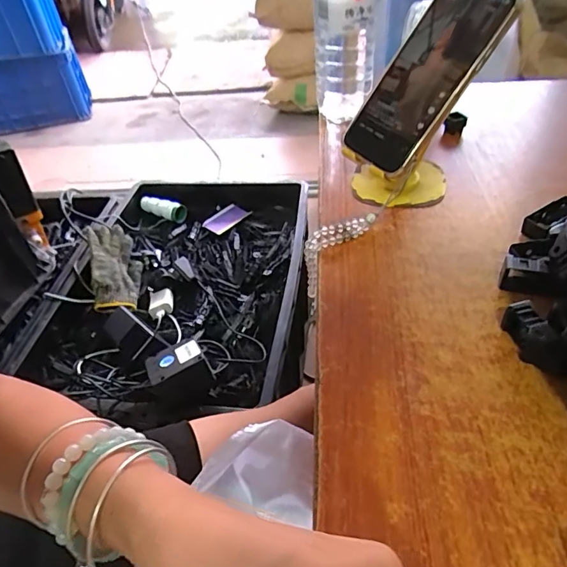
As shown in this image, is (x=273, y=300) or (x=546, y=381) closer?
(x=546, y=381)

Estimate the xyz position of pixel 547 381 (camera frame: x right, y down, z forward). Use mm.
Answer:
(168, 63, 284)

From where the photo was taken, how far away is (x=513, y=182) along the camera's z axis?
44.3cm

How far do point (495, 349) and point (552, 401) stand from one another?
0.046m

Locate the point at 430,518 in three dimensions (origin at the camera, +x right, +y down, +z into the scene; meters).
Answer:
(0.075, 0.121, 0.230)

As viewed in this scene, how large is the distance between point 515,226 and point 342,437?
24.6 cm

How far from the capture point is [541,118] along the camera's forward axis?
1.757ft

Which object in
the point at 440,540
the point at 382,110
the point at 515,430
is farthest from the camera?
the point at 382,110

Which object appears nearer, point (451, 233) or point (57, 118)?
point (451, 233)

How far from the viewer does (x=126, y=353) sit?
0.721 metres

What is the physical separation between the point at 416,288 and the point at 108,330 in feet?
1.911

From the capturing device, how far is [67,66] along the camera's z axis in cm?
206.2

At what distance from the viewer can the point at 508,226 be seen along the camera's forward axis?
0.389 m

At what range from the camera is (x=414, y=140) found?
0.387 metres

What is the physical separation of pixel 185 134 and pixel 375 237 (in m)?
1.705

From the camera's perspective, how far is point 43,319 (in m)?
0.775

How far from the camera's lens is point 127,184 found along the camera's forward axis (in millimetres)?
1731

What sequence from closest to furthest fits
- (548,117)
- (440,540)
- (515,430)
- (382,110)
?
(440,540)
(515,430)
(382,110)
(548,117)

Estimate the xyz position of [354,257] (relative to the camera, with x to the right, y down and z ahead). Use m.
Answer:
(0.060, -0.022, 0.384)

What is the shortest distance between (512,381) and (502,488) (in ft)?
0.241

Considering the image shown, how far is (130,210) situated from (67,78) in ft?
4.494

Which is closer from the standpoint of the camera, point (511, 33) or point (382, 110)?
point (382, 110)

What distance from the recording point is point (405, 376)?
0.965 ft
